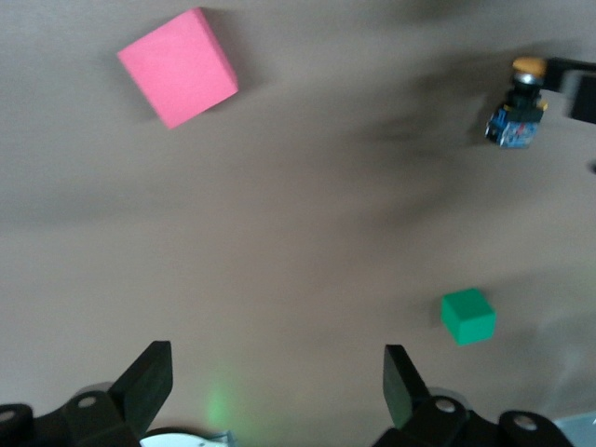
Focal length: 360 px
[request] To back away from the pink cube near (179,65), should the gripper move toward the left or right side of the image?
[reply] right
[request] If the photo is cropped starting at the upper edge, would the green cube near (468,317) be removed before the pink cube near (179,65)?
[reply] no
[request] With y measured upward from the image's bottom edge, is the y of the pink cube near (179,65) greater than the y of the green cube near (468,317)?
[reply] yes
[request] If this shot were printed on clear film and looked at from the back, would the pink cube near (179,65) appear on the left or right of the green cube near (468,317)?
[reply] right
